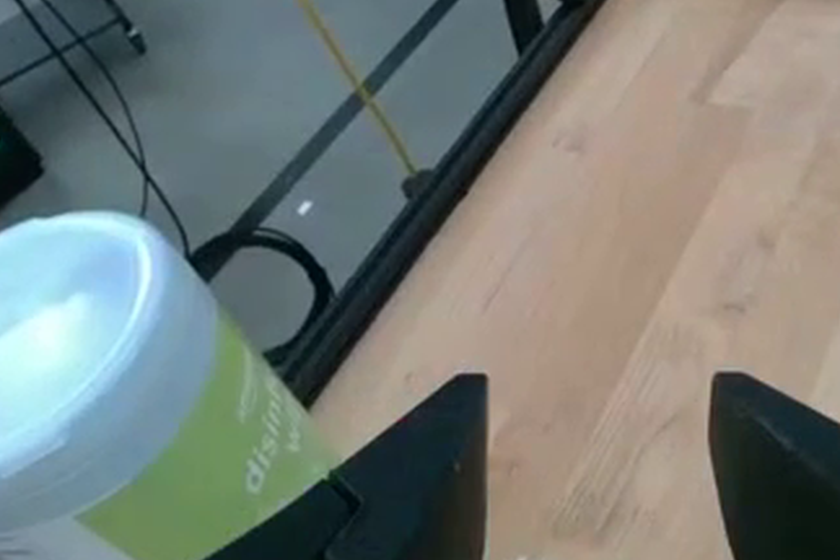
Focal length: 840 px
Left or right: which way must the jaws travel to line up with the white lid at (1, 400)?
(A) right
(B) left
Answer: (B) left
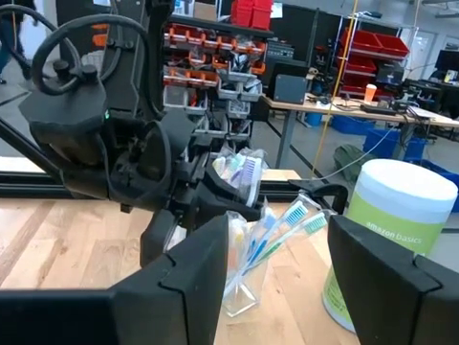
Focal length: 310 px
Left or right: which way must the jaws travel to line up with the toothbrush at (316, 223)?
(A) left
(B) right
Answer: (B) right
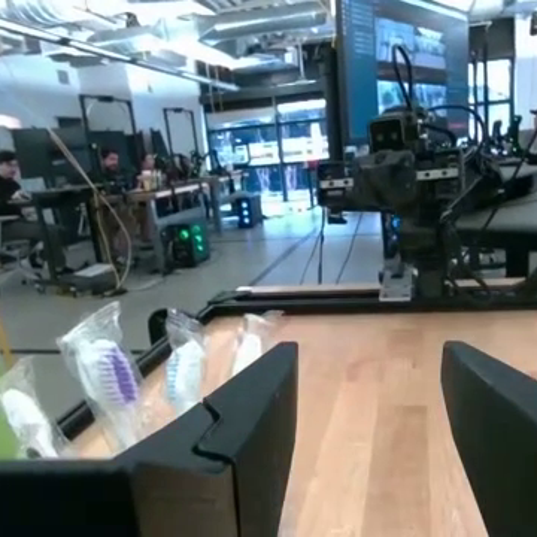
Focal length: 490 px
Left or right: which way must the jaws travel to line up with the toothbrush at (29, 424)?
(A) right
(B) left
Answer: (B) left
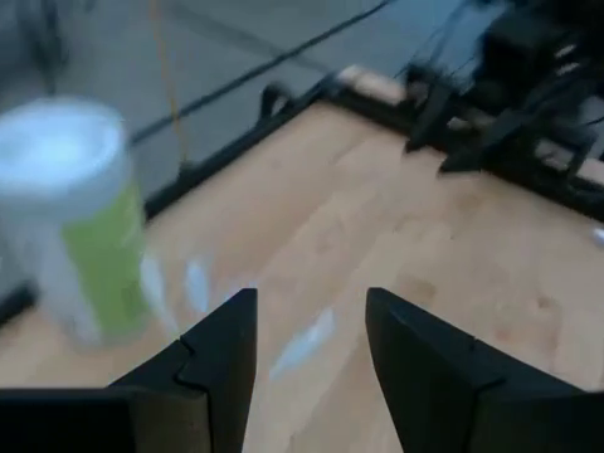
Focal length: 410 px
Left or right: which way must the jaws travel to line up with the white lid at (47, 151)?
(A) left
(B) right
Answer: (A) left
